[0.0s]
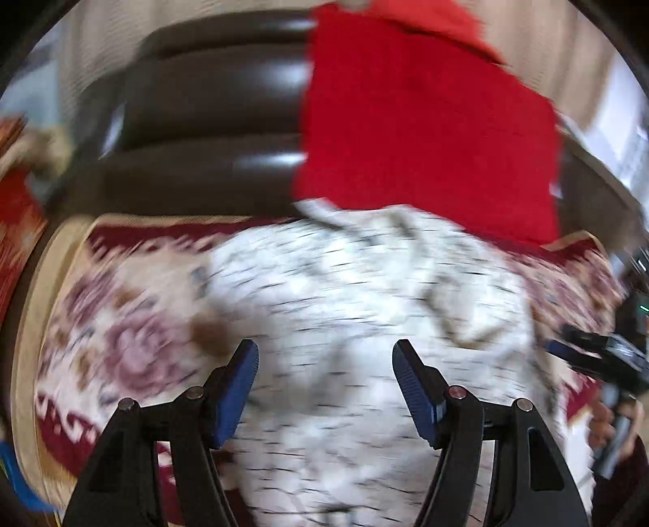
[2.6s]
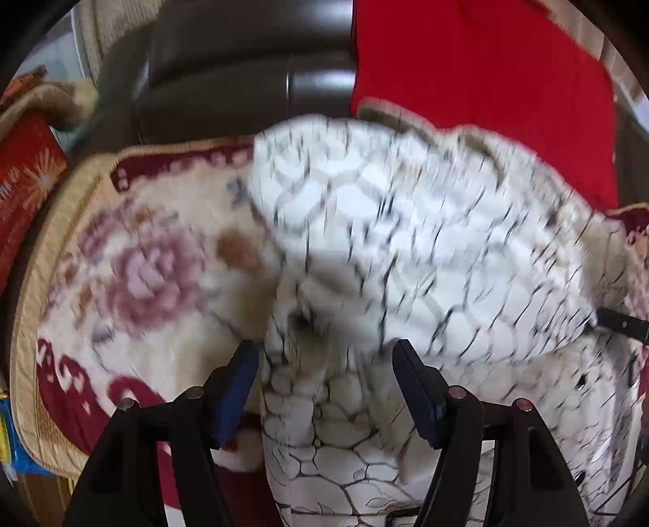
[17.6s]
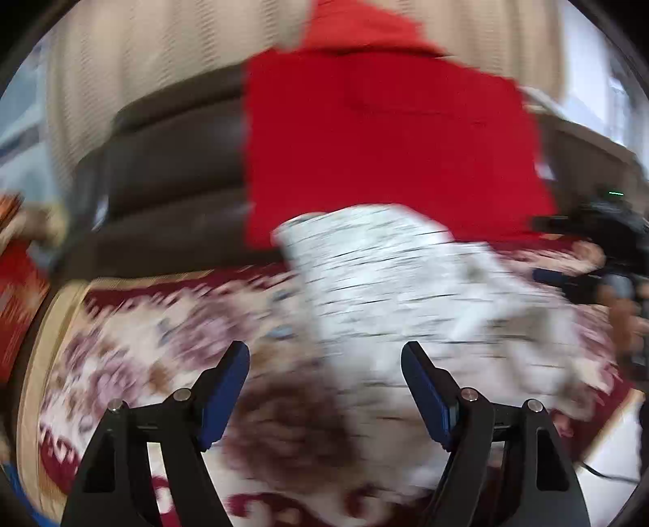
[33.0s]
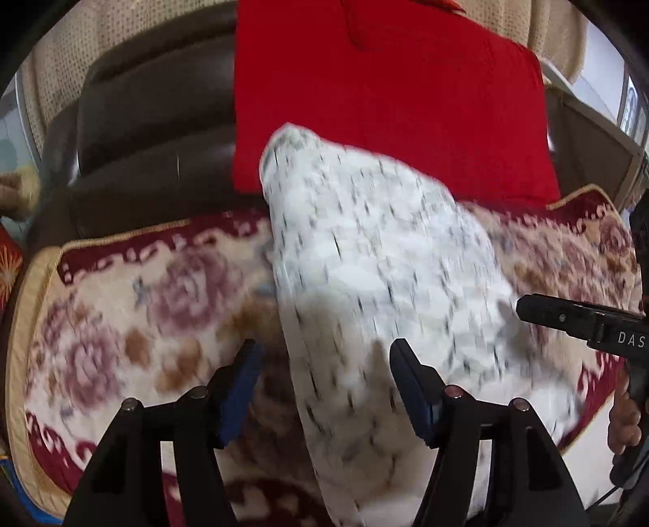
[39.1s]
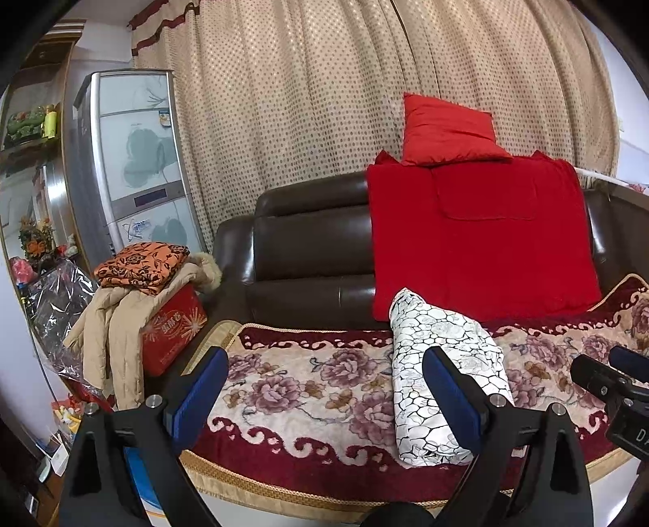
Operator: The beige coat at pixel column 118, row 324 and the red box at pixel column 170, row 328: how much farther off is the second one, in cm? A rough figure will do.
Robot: 16 centimeters
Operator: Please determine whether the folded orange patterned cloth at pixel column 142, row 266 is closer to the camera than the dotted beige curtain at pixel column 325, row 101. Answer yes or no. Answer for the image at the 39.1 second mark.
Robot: yes
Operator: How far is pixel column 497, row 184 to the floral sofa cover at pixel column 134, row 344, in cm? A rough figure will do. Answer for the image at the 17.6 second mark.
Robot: 77 centimeters
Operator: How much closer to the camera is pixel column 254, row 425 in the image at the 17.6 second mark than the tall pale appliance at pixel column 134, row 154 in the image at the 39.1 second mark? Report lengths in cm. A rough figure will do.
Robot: 53 centimeters
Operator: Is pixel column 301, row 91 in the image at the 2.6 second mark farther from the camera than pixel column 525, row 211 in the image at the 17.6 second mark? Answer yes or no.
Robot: no
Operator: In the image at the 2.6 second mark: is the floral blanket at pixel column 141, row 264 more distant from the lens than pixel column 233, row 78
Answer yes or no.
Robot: no
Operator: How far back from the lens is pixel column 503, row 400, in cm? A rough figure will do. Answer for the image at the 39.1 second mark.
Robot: 6 centimeters
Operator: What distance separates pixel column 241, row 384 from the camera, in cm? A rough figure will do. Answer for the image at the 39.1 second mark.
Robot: 56 centimeters
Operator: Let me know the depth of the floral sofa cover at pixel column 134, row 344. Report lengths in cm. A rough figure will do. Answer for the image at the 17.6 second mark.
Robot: 28 centimeters
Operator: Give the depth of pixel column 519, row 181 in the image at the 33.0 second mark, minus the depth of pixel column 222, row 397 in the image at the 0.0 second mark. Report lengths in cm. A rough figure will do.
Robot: 36 centimeters
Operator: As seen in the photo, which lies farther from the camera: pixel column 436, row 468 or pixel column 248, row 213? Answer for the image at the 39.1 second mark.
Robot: pixel column 248, row 213
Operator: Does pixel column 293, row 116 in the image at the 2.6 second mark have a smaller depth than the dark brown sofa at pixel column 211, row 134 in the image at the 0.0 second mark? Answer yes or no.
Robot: yes
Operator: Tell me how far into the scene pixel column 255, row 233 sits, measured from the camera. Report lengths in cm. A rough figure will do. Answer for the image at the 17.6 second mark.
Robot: 42 centimeters
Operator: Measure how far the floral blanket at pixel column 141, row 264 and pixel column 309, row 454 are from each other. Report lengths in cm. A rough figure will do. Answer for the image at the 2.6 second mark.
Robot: 21 centimeters
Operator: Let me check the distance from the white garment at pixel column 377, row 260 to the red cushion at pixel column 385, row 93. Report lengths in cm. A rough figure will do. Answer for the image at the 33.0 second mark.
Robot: 40 centimeters
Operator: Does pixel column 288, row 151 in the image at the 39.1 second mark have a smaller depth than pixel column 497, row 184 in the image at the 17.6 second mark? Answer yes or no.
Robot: no
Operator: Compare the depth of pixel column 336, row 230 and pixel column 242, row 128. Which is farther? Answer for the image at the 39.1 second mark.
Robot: pixel column 242, row 128
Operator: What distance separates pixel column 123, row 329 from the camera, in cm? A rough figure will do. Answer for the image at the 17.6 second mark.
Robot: 30 centimeters
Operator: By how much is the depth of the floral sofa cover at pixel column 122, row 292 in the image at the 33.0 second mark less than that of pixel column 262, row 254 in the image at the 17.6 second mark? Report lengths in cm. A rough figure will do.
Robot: 14 centimeters
